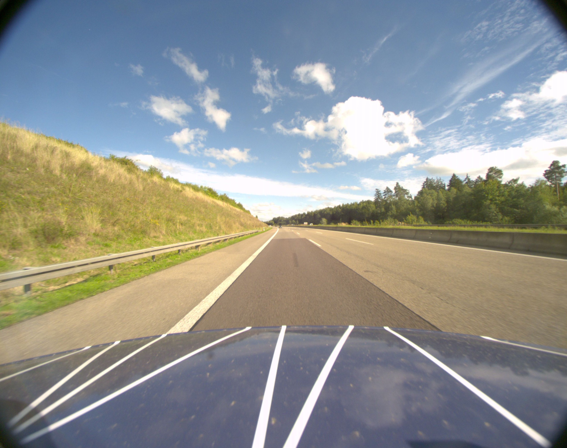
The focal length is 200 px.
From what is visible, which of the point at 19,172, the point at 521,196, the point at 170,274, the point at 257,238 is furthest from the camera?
the point at 521,196

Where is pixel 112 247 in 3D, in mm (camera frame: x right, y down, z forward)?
(-8169, 999, 9455)

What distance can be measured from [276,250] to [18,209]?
11.5m

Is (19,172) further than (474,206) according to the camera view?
No

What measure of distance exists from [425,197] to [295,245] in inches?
3223

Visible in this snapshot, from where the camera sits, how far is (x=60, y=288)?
19.8ft

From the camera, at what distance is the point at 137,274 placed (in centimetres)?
703

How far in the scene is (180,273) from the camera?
7.35m

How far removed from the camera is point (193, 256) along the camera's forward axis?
1027 centimetres

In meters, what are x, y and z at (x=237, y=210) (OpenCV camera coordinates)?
(-16.66, -5.40, 70.02)

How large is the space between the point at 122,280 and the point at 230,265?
11.7ft

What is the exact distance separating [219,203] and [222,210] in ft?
39.8

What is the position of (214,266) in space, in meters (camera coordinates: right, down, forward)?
(-2.98, 1.68, 8.42)

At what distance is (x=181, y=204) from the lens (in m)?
27.0

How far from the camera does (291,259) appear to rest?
9445 millimetres

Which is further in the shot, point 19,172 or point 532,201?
point 532,201

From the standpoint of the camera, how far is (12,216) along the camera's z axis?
667 centimetres

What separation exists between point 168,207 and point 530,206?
269 feet

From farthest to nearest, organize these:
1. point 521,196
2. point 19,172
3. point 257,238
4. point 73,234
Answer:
1. point 521,196
2. point 257,238
3. point 19,172
4. point 73,234

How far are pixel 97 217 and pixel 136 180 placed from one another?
1404 centimetres

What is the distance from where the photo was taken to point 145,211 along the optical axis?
1621 centimetres

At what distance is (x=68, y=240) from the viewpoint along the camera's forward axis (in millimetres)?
8054
